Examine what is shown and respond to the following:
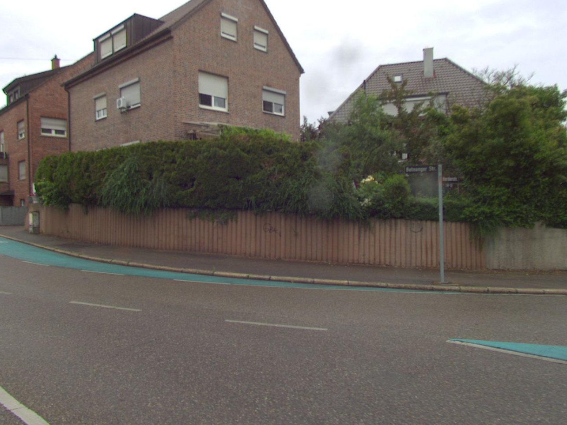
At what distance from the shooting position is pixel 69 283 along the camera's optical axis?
31.0ft

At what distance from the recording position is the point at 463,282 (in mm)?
12071

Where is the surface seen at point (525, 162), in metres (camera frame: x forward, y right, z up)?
(14.68, 7.56, 1.54)

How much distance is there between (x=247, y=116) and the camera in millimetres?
21578

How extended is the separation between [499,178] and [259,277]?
8801 mm

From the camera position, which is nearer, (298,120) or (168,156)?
(168,156)

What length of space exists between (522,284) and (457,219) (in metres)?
3.75

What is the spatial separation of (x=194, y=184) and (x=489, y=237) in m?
10.1

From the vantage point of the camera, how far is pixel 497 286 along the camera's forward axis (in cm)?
1151

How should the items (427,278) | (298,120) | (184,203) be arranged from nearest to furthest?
(427,278)
(184,203)
(298,120)

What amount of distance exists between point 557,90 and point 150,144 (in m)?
14.5

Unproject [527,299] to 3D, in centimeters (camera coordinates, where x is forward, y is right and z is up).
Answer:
(1012, 522, -182)

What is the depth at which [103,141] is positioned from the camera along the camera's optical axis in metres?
22.3

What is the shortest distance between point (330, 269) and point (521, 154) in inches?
274

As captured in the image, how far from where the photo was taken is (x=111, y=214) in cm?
1732

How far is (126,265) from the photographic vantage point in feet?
42.1

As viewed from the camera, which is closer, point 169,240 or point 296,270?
point 296,270

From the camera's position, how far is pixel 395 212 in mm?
15079

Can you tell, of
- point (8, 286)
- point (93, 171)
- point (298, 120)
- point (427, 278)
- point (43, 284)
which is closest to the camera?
point (8, 286)

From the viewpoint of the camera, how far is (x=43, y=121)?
29251mm

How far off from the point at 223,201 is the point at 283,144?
2.81 meters

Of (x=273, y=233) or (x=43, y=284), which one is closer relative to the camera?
(x=43, y=284)

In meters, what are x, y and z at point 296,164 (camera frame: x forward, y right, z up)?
(14.69, 0.41, 1.56)
